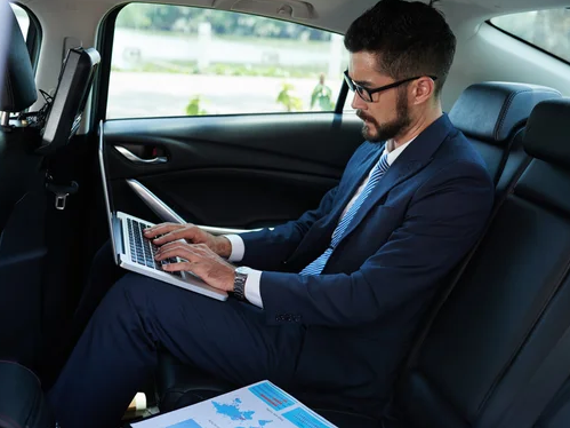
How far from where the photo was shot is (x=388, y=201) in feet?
5.88

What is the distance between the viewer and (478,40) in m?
2.53

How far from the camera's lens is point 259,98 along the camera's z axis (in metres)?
2.80

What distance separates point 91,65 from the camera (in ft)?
6.44

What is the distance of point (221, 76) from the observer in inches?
107

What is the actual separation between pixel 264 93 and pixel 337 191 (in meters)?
0.73

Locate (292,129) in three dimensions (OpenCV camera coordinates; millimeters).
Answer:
(28, -297, 2779)

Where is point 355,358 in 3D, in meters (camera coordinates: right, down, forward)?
(0.16, 0.32, 1.76)

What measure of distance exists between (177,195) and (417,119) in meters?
1.11

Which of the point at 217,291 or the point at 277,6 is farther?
the point at 277,6

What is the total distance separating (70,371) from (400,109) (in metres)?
0.95

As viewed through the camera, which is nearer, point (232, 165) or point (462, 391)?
point (462, 391)

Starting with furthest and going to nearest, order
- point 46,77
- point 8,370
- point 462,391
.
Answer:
point 46,77, point 462,391, point 8,370

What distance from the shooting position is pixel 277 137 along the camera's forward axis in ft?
9.10

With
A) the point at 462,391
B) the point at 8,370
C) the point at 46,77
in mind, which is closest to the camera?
the point at 8,370

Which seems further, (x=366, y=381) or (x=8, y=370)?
(x=366, y=381)

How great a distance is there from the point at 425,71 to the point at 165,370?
0.90 m

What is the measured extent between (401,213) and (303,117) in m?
1.12

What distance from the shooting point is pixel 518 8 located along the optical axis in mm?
2303

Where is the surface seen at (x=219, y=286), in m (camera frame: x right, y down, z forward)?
(-0.15, 0.16, 1.77)

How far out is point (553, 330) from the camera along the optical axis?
57.5 inches

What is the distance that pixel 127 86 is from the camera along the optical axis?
267 cm

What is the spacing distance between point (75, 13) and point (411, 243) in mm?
1361
